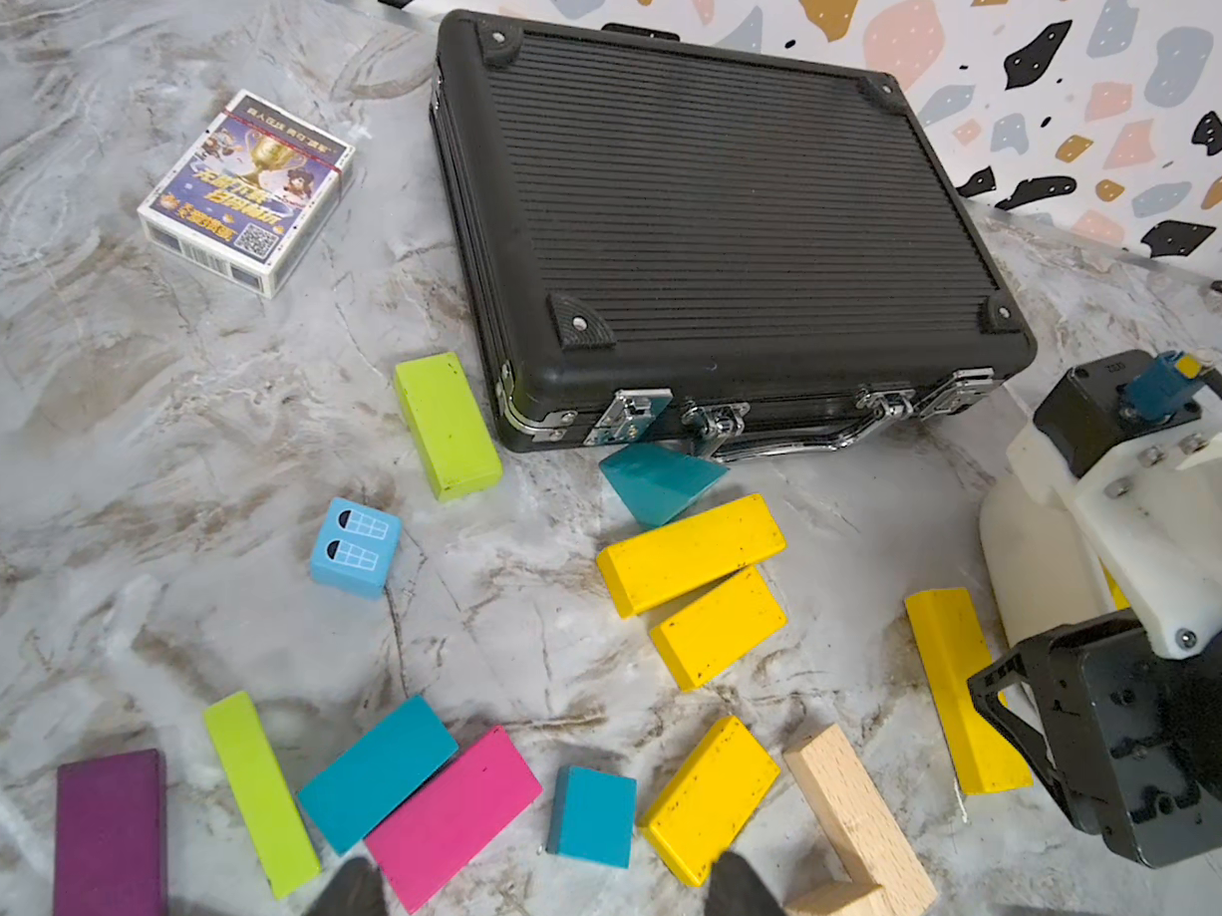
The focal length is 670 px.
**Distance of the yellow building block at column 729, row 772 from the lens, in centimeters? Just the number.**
27.3

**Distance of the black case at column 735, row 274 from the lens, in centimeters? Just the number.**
31.4

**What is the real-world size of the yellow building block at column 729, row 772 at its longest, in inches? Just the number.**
2.3

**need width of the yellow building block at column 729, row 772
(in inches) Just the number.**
1.3

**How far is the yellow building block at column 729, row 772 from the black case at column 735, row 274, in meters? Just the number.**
0.208

